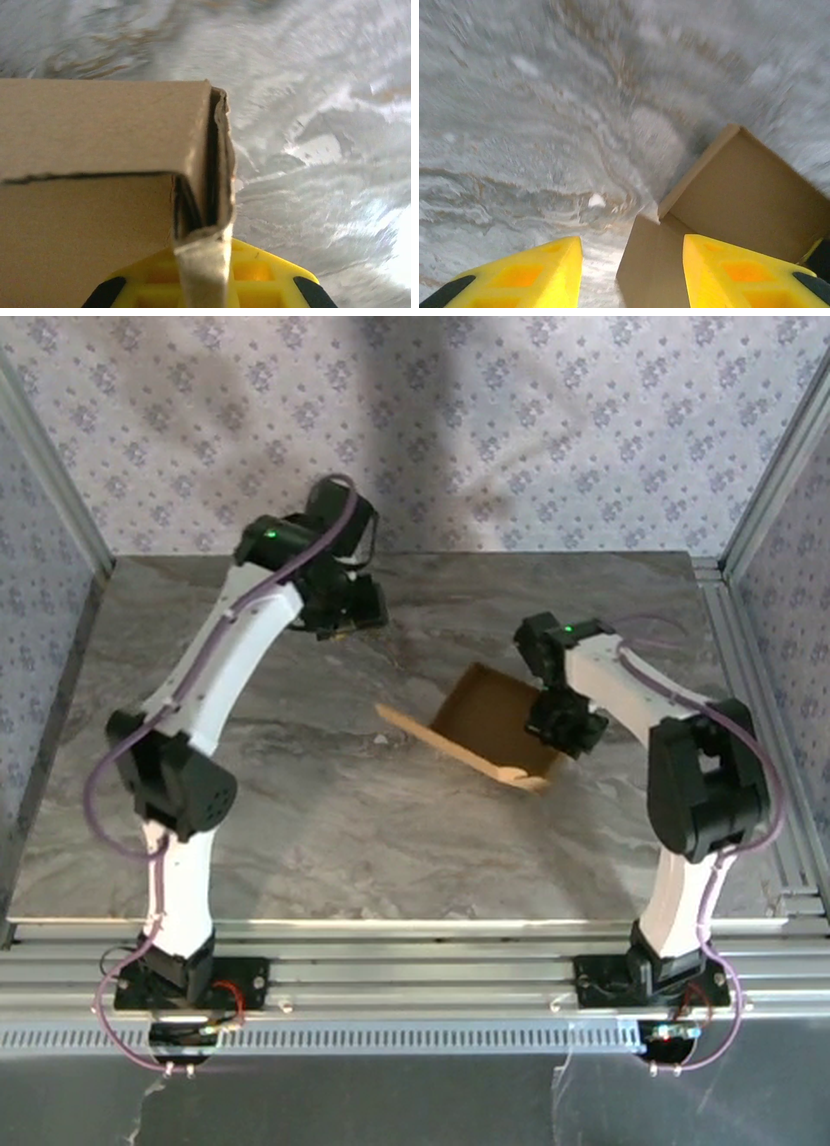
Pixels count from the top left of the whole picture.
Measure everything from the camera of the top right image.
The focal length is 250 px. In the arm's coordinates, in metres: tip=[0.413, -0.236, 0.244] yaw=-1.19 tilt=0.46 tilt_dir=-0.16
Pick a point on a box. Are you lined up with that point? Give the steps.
Box: at (740, 200)
Where the gripper would land: (585, 173)
Gap right in the picture: about 0.202 m
Gap up in the picture: about -0.039 m
Picture right, in the arm's axes = (cos(yaw), sin(yaw)) = (cos(-1.19), sin(-1.19)) = (0.372, -0.928)
Picture up, in the arm's axes = (-sin(yaw), cos(yaw)) = (0.928, 0.372)
Move = gap right * picture right + gap up * picture up = 0.202 * (0.372, -0.928) + (-0.039) * (0.928, 0.372) = (0.039, -0.202) m
Target = tip + move = (0.413, -0.236) + (0.039, -0.202) = (0.452, -0.438) m
Distance to move = sqrt(0.039^2 + (-0.202)^2) = 0.206 m
Lined up (within 0.02 m)? 0.206 >= 0.02, so no
